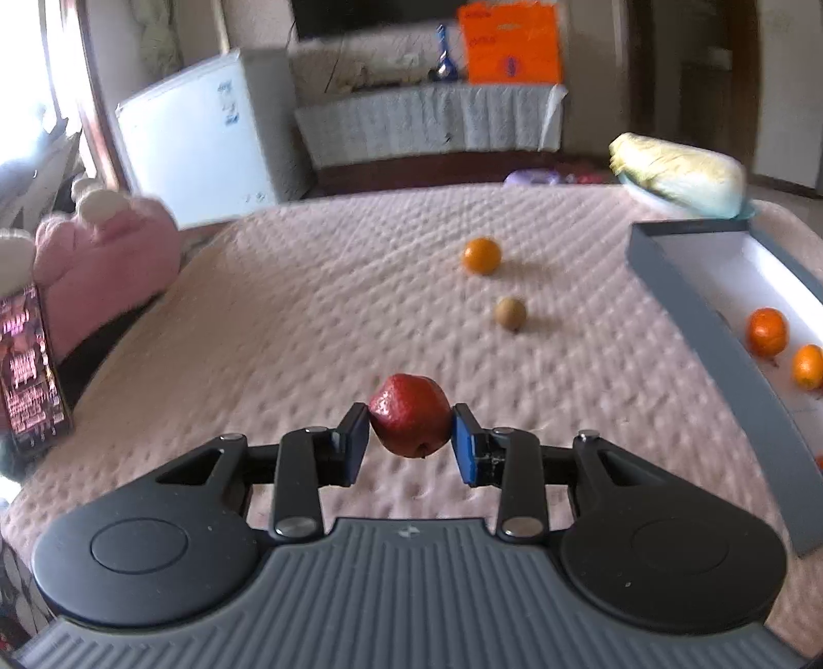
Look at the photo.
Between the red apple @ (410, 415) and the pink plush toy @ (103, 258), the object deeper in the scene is the pink plush toy.
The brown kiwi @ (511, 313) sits twenty-seven centimetres from the camera.
